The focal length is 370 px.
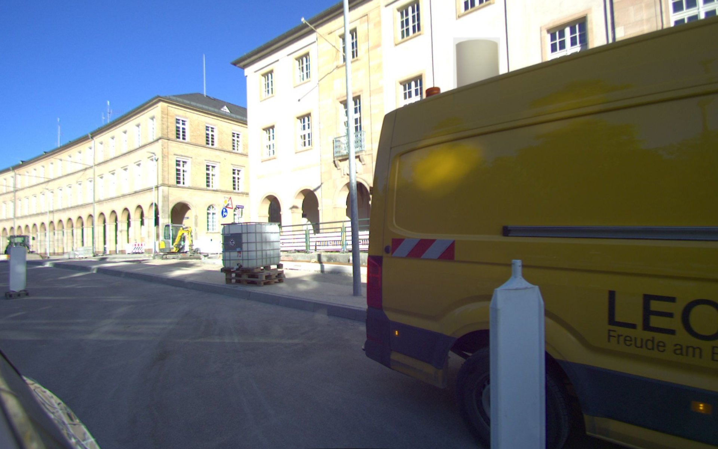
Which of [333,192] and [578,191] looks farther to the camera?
[333,192]

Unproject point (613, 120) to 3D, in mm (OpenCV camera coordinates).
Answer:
(1421, -548, 2042)

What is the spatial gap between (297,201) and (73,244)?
127ft

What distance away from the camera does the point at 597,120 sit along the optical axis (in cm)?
210

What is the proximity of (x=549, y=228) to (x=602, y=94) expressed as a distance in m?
0.78

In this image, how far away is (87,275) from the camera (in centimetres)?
1369

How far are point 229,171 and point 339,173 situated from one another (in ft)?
72.4

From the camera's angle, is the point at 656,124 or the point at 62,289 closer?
the point at 656,124

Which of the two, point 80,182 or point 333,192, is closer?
point 333,192

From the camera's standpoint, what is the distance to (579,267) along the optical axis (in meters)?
2.08

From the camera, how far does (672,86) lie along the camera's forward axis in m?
1.89

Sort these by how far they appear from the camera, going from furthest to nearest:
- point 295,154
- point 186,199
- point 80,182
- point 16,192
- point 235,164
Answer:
point 16,192 → point 80,182 → point 235,164 → point 186,199 → point 295,154

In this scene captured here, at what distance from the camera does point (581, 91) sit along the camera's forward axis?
7.09 feet

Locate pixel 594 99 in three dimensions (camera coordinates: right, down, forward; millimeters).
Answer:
(1367, -684, 2118)

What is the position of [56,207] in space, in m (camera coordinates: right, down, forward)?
(-39.34, -1.99, 49.44)

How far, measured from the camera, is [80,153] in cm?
4569

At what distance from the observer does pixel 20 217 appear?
5647cm

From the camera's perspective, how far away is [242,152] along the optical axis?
1581 inches

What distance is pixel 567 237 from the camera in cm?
214

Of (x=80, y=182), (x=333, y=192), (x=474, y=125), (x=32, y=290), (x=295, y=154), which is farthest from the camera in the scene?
(x=80, y=182)

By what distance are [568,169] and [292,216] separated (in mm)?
21385

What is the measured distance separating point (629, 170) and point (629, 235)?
0.34 meters

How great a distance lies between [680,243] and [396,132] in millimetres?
1941
